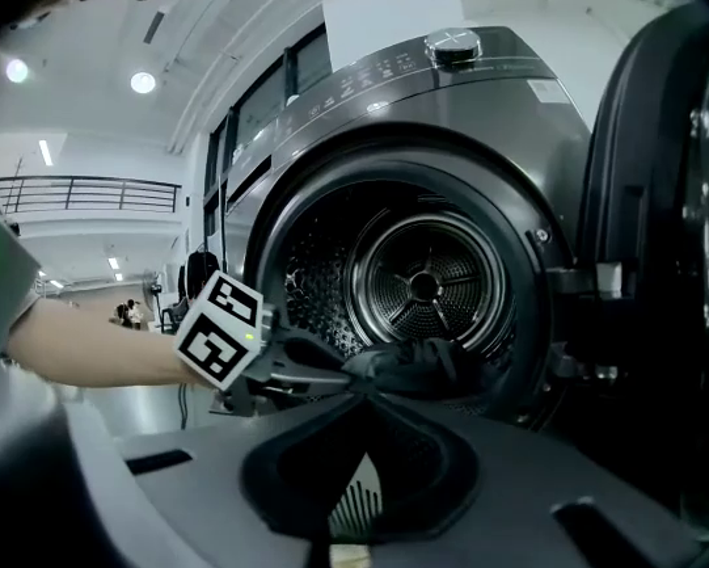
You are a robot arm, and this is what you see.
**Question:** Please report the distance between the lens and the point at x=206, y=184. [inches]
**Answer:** 134.7 inches.

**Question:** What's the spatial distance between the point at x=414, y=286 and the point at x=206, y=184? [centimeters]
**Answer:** I'd say 482.3 centimeters.

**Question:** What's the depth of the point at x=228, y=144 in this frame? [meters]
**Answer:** I'd say 2.949 meters.

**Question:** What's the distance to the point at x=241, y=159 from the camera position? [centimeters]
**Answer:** Its depth is about 34.9 centimeters.

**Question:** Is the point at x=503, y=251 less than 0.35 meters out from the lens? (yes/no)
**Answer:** Yes.

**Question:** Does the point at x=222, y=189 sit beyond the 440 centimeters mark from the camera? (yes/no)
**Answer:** No.

